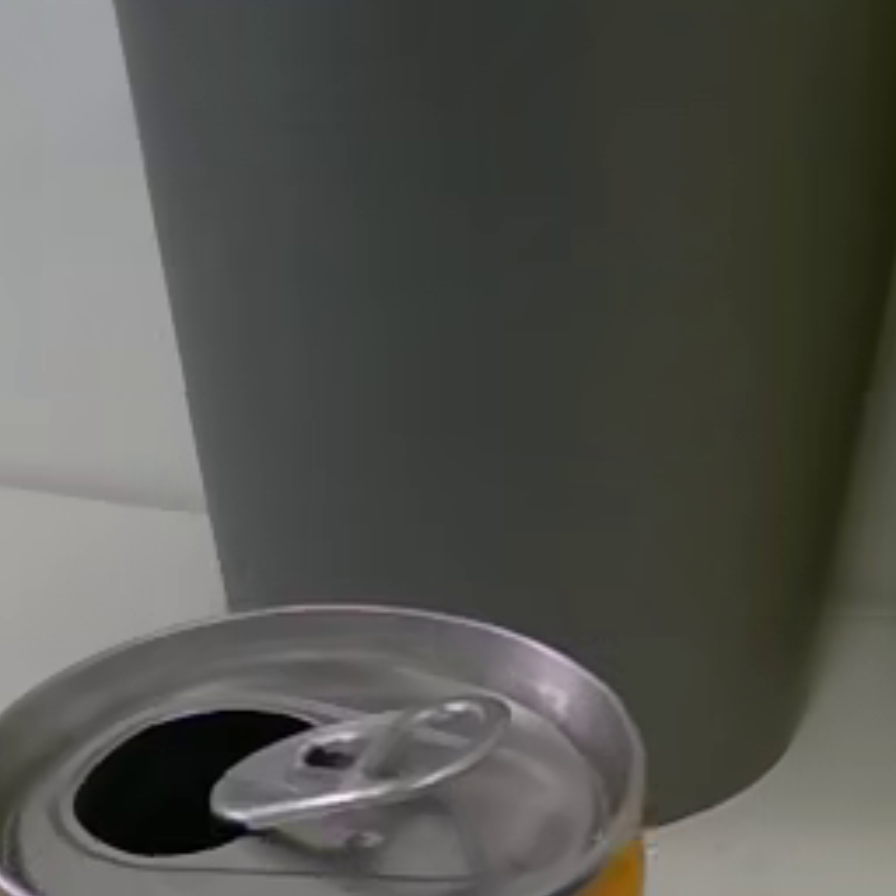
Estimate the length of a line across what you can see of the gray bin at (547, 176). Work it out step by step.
True size ≈ 16.7 cm
Opposite edges: (142, 127), (884, 288)
Size in pixels = √((884 - 142)² + (288 - 127)²) = 759 px
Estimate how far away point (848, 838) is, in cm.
32.9
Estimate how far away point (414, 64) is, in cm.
24.9
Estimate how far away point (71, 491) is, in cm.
56.8
